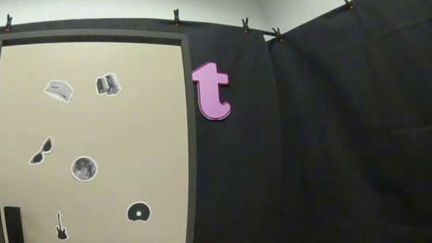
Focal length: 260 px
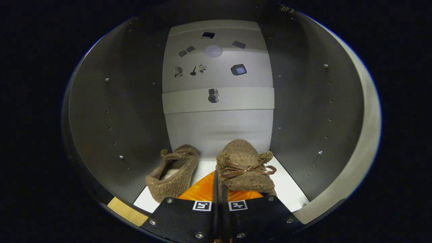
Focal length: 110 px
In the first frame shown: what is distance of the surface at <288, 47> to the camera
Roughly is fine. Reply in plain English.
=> Roughly 48 inches.
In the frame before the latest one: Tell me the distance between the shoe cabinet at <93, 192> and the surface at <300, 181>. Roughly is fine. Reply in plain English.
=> Around 38 inches.
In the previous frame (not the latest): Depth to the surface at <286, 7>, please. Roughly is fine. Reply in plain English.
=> 65 inches.
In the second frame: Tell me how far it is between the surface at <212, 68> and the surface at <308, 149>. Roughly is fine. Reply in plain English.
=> It comes to 13 inches.
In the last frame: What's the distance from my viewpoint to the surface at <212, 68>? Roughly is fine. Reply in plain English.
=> 11 inches or so.
